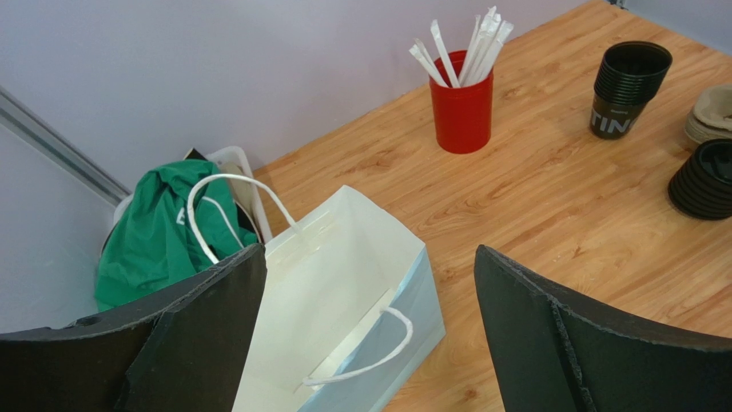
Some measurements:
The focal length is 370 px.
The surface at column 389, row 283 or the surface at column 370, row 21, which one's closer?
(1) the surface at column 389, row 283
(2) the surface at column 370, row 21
(1)
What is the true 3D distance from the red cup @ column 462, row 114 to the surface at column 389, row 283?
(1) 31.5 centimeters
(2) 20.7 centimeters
(1)
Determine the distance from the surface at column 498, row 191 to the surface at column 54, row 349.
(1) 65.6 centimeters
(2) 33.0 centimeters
(1)
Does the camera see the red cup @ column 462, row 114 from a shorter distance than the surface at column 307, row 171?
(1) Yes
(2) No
(1)
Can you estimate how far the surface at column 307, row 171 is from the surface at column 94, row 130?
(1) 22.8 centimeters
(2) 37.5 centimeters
(2)
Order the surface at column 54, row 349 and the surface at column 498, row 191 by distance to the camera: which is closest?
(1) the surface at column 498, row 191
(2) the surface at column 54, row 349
(2)
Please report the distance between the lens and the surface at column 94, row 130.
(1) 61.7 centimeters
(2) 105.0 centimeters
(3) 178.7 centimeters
(1)
